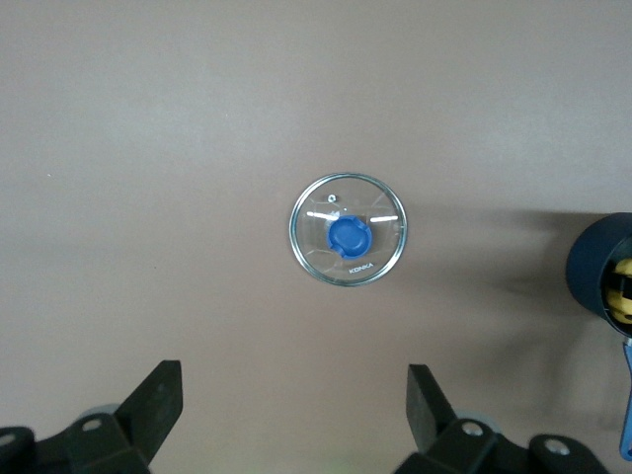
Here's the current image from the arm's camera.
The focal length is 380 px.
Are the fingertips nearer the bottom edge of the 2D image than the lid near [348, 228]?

yes

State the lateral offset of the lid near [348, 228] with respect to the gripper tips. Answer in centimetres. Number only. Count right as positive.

+4.9

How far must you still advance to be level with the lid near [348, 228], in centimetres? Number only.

36.5

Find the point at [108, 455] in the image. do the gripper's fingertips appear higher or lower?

higher

